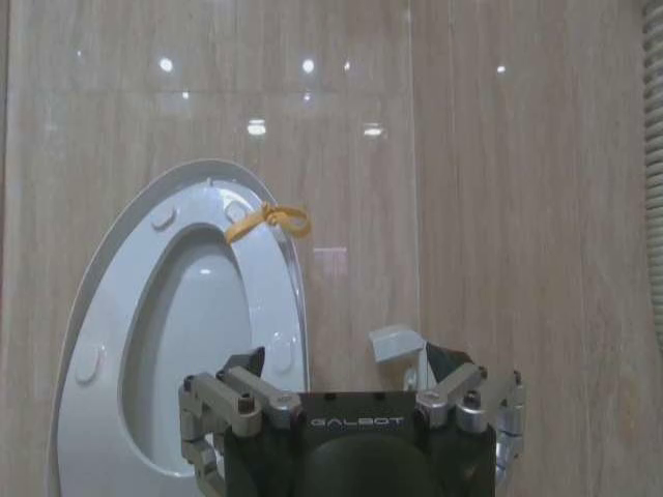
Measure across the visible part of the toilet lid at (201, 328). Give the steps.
Actual size: about 40.4 cm
Edges: (68, 328), (305, 328)
Size in the image = 305 - 68 = 237 px
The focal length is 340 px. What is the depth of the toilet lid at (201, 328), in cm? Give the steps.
Distance = focal length * actual size / size in the image = 340 * 40.4 / 237 = 58.0 cm
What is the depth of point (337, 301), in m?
0.915
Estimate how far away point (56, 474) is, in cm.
50.3
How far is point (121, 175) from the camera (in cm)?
89.2
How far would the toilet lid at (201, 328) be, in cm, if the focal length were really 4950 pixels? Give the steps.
Distance = focal length * actual size / size in the image = 4950 * 40.4 / 237 = 843.8 cm
